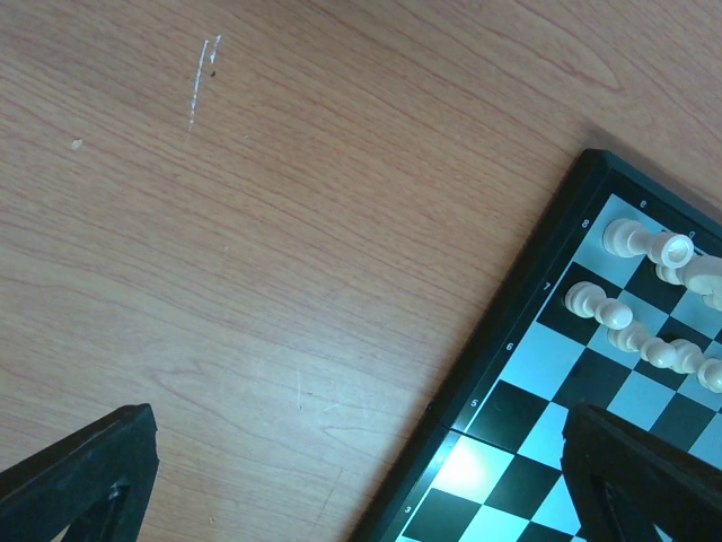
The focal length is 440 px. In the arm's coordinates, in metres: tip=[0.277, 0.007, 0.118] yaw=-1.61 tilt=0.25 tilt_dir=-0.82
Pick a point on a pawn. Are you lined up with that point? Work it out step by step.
Pawn: pixel (584, 298)
Spot straight below the gripper: (318, 289)
Gap right in the image ≈ 0.114 m
Gap up in the image ≈ -0.003 m
Image right, in the arm's axes = (cos(yaw), sin(yaw)) = (cos(-1.61), sin(-1.61)) = (-0.039, -0.999)
Image up, in the arm's axes = (-sin(yaw), cos(yaw)) = (0.999, -0.039)
Move = gap right × image right + gap up × image up = 0.114 × (-0.039, -0.999) + (-0.003) × (0.999, -0.039) = (-0.007, -0.114) m
New position = tip + move = (0.277, 0.007) + (-0.007, -0.114) = (0.270, -0.107) m
Length of the move = √((-0.007)² + (-0.114)²) = 0.114 m
Lined up (within 0.02 m)? 0.114 ≥ 0.02, so no
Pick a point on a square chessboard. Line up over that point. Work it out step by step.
Square chessboard: pixel (477, 471)
Spot straight below the gripper: (318, 289)
Gap right in the image ≈ 0.076 m
Gap up in the image ≈ -0.095 m
Image right, in the arm's axes = (cos(yaw), sin(yaw)) = (cos(-1.61), sin(-1.61)) = (-0.039, -0.999)
Image up, in the arm's axes = (-sin(yaw), cos(yaw)) = (0.999, -0.039)
Move = gap right × image right + gap up × image up = 0.076 × (-0.039, -0.999) + (-0.095) × (0.999, -0.039) = (-0.098, -0.072) m
New position = tip + move = (0.277, 0.007) + (-0.098, -0.072) = (0.179, -0.065) m
Length of the move = √((-0.098)² + (-0.072)²) = 0.122 m
Already lined up (within 0.02 m)? 0.122 ≥ 0.02, so no
